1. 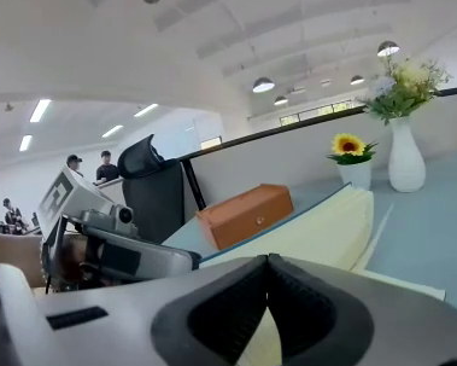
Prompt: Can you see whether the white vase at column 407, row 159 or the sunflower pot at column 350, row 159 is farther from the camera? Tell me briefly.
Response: Probably the sunflower pot.

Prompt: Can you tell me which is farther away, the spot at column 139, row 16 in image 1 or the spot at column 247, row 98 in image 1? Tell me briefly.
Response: Probably the spot at column 247, row 98 in image 1.

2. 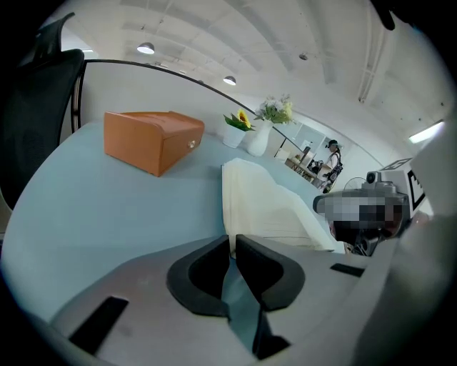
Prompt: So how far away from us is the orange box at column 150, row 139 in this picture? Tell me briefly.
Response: The depth is 0.4 feet.

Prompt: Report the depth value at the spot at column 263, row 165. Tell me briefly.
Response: Approximately 1.6 feet.

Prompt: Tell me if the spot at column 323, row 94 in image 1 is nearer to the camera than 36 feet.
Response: yes

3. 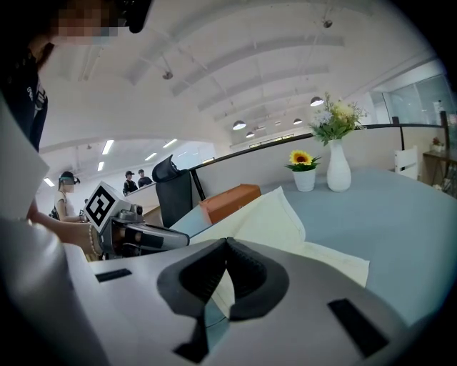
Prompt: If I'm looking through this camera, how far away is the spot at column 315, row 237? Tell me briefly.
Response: About 0.6 feet from the camera.

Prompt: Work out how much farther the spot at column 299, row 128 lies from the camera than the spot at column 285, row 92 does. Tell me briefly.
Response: by 4.2 feet

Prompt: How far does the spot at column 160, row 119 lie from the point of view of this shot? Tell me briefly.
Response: About 8.0 feet.

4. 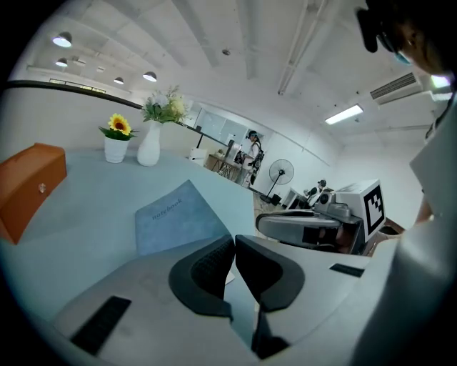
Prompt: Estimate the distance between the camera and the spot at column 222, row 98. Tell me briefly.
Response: Close to 10.5 feet.

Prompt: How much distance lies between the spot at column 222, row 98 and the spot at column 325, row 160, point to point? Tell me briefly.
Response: approx 13.8 feet

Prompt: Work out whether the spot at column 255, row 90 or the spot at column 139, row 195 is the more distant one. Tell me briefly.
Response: Probably the spot at column 255, row 90.

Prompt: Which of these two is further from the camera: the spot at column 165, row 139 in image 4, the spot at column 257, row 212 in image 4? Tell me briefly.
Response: It's the spot at column 257, row 212 in image 4.

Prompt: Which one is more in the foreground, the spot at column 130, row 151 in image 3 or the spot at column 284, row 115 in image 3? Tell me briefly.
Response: It's the spot at column 130, row 151 in image 3.

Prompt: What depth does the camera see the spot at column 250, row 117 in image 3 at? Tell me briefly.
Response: Looks like 15.5 feet.

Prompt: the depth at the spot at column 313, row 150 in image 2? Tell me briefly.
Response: It's 9.9 feet away.

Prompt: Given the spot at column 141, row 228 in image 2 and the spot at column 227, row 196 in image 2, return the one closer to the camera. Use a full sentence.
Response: Pretty sure it's the spot at column 141, row 228 in image 2.

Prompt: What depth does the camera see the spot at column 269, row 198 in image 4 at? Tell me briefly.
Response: I'd say 11.6 feet.

